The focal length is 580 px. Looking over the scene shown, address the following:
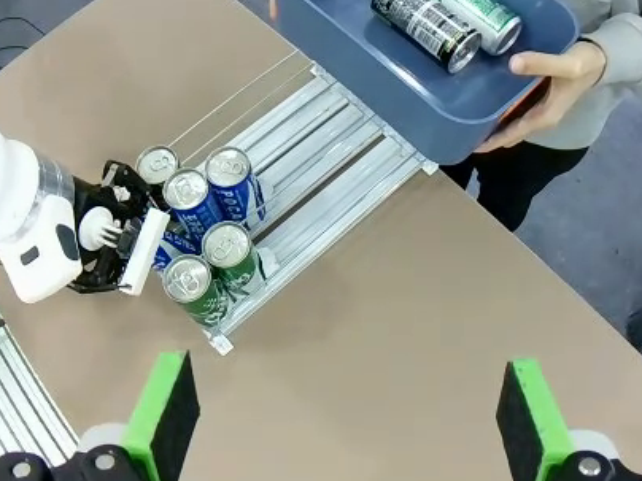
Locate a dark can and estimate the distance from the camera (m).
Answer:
(420, 23), 0.544 m

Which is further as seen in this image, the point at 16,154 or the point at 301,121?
the point at 301,121

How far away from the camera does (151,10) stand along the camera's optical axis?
0.905 m

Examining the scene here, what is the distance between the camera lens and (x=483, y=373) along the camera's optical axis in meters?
0.663

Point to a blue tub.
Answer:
[353,23]

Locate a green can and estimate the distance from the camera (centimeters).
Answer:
(464, 2), 53.3 centimeters

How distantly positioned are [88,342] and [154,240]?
313 millimetres

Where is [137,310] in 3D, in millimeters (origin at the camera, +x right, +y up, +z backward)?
(-240, -93, -717)

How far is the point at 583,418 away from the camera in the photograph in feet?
2.077

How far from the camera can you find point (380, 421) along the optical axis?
2.138ft

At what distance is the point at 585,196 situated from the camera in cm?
171.5

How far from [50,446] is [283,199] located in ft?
1.744

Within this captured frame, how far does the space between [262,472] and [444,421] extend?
0.729 feet

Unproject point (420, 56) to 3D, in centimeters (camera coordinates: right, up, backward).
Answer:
(10.5, 19.5, -57.6)

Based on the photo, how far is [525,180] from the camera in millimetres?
950

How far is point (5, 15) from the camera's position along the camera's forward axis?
210.8 cm

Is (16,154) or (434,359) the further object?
(434,359)

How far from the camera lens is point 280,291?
71.5 centimetres

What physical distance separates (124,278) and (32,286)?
80 millimetres
